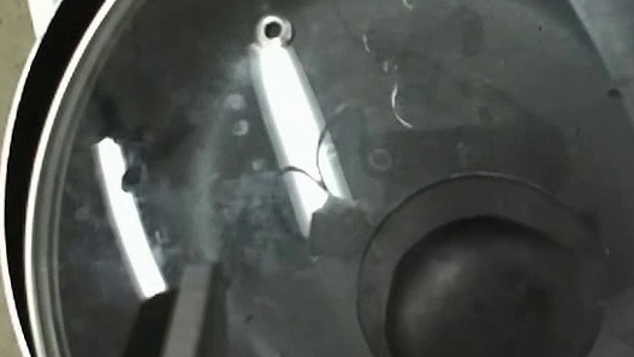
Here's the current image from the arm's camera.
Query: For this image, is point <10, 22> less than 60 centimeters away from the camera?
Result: No.
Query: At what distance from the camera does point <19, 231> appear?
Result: About 30.3 centimeters.
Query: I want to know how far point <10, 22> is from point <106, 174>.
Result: Straight line: 111.2 centimeters.
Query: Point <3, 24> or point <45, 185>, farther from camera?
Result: That would be point <3, 24>.
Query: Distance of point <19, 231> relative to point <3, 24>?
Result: Around 106.2 centimeters.
